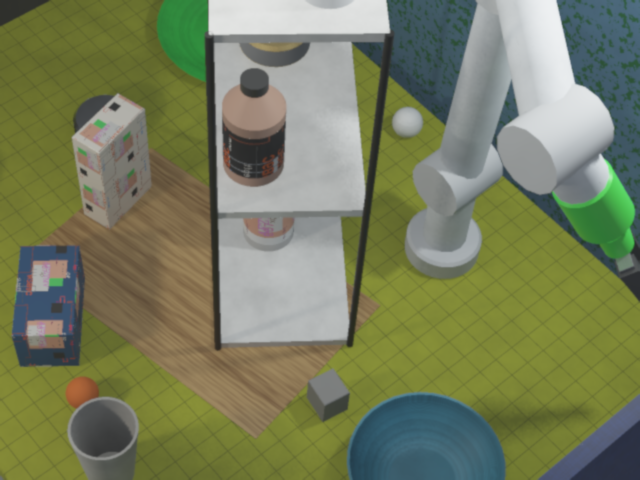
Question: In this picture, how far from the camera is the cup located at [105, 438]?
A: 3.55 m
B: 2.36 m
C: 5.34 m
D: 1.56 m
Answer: D

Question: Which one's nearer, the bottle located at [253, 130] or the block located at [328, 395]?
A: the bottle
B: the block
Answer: A

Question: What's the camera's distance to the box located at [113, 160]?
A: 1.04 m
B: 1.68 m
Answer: B

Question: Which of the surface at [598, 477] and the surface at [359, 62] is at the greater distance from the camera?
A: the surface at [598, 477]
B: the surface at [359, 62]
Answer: B

